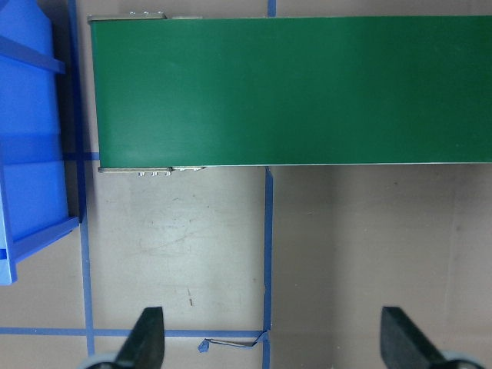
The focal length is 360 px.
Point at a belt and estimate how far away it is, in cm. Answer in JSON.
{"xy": [292, 85], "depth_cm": 37.4}
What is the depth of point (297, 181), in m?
0.46
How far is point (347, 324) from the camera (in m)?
0.48
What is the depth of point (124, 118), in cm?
37.7
